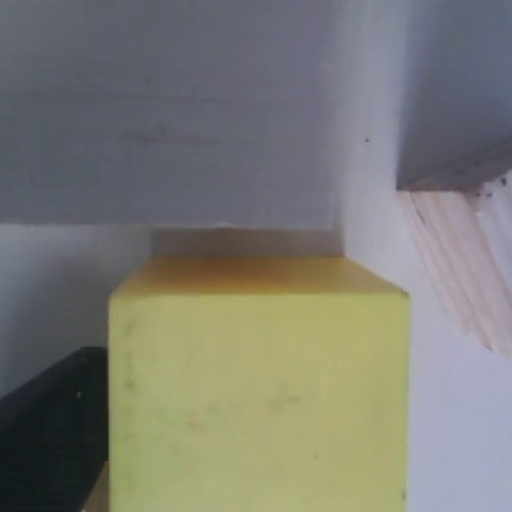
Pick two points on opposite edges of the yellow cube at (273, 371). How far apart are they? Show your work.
Actual size ≈ 6.0 cm
Opposite edges: (109, 371), (409, 371)
Size in pixels = 409 - 109 = 300 px
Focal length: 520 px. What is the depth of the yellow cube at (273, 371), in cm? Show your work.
Depth = focal length × actual size / size in pixels = 520 × 6.0 / 300 = 10.4 cm
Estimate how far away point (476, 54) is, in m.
0.17
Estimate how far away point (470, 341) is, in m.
0.18
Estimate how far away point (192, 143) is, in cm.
8.0
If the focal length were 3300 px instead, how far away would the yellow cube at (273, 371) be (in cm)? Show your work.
Depth = focal length × actual size / size in pixels = 3300 × 6.0 / 300 = 66.0 cm
